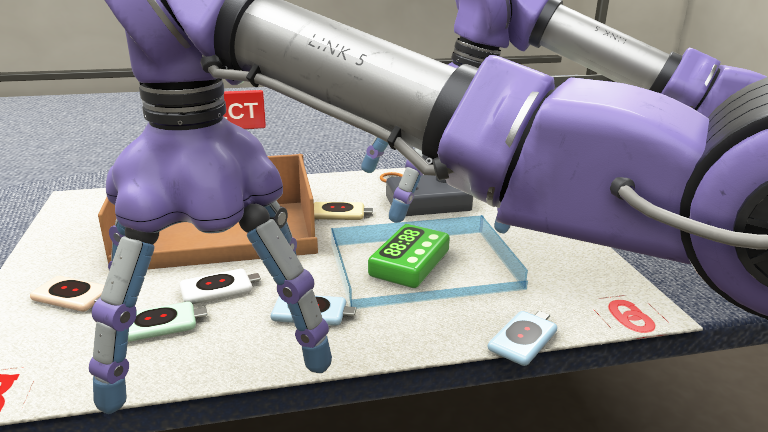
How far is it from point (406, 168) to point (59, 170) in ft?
2.81

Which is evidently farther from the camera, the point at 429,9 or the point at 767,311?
the point at 429,9

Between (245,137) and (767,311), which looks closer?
(767,311)

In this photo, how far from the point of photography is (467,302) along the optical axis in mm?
820

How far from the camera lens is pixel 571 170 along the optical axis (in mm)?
298

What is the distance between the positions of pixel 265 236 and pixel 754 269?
317 mm

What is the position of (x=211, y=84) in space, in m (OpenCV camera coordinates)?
(-0.128, -0.097, 0.450)

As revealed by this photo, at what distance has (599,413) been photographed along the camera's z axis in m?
1.67

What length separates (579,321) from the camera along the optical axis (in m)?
0.78

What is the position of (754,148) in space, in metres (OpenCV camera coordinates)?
(0.153, -0.028, 0.250)

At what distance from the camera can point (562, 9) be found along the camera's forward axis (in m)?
0.71

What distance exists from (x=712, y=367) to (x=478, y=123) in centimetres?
187.7

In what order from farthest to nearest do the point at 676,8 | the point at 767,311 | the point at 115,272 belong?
the point at 676,8, the point at 115,272, the point at 767,311

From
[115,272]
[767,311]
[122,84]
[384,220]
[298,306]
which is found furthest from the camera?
[122,84]

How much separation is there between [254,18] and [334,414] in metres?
1.45

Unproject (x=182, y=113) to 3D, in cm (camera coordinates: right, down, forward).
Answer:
(-14.3, -7.3, 43.1)

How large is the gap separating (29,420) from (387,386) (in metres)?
0.38

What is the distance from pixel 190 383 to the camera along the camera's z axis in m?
0.67

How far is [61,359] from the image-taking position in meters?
0.70

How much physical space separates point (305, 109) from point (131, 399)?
1.15 metres

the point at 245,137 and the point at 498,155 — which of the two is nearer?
the point at 498,155

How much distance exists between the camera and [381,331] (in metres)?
0.76

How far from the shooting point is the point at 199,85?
43.1 cm
